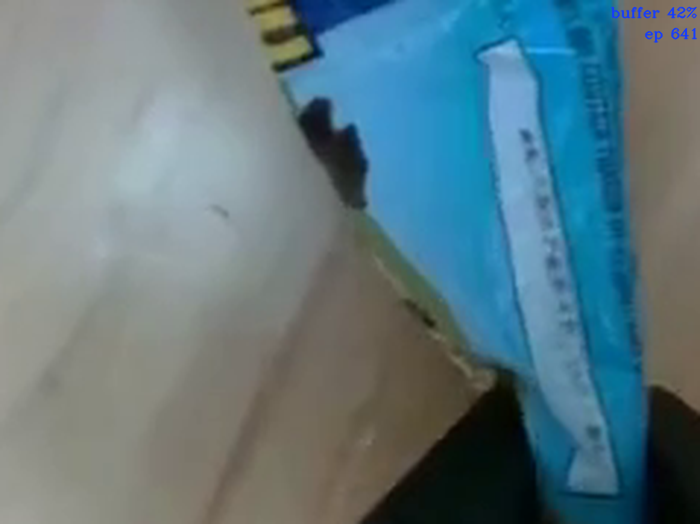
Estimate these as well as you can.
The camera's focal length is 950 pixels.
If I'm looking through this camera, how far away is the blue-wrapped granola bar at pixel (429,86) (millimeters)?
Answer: 88
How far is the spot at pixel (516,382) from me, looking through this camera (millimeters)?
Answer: 86
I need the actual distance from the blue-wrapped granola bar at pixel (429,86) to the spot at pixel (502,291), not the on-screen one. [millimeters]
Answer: 20
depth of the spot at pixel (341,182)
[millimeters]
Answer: 98
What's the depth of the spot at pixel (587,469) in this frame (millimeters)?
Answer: 84
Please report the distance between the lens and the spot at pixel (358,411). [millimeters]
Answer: 118
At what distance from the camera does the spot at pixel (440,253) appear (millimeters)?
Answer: 90
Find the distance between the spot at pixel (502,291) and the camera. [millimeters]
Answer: 86
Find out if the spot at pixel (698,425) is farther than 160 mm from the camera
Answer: no
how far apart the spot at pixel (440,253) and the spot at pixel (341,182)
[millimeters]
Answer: 14
